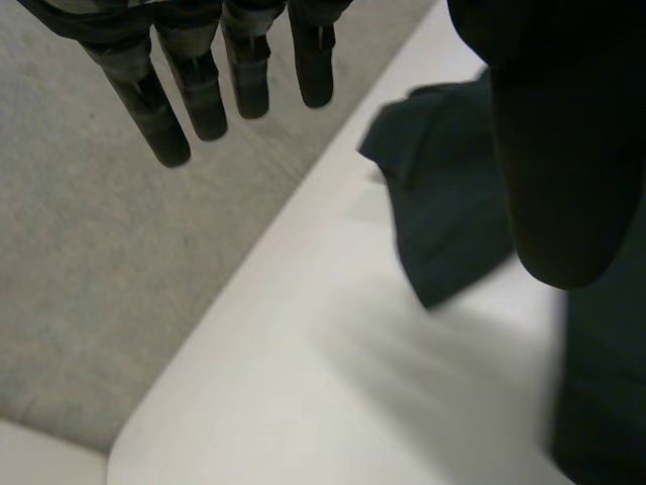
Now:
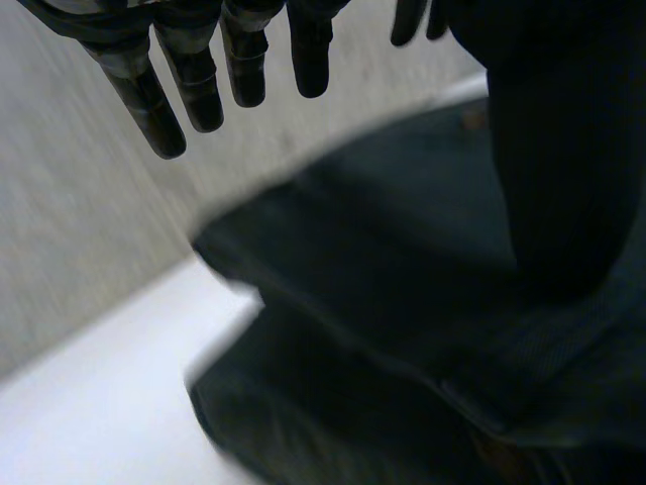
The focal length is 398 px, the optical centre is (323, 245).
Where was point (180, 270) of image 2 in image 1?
[296, 193]
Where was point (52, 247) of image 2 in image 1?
[213, 201]
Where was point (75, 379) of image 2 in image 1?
[270, 274]
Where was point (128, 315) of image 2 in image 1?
[278, 232]
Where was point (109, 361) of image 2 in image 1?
[286, 258]
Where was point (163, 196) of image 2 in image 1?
[267, 143]
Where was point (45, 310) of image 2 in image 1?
[224, 244]
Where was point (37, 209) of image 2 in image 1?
[196, 179]
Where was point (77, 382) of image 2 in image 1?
[273, 275]
